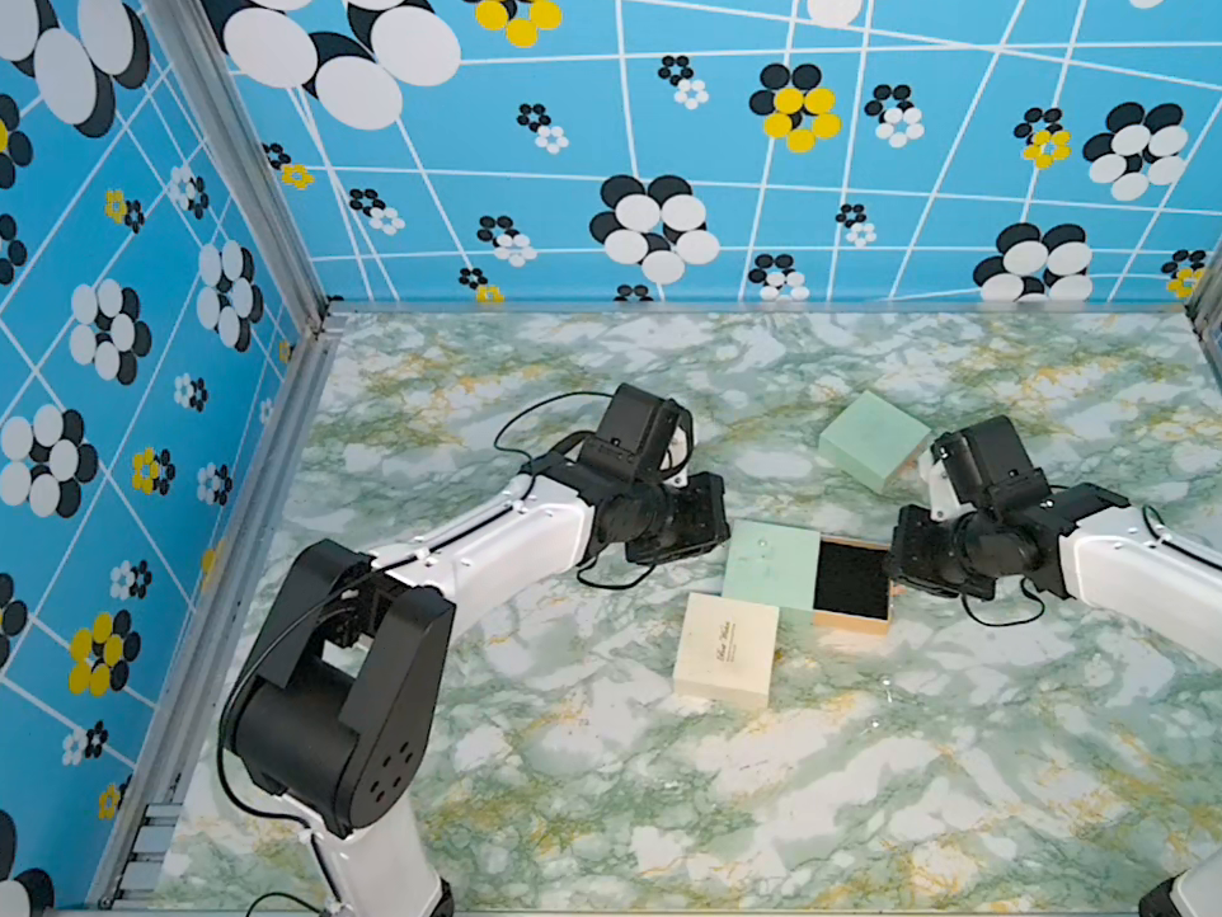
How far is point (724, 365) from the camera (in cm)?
116.9
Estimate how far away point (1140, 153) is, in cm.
109.2
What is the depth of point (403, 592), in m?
0.507
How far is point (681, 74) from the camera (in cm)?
101.8
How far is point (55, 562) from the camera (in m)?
0.801
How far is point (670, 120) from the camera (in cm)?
106.5
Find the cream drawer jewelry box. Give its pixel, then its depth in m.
(724, 648), 0.894 m
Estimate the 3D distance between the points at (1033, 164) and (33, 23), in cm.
100.3
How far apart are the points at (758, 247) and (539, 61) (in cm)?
36.2
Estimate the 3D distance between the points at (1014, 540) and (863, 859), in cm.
34.1
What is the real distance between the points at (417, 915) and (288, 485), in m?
0.574
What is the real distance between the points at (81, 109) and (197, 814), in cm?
63.8
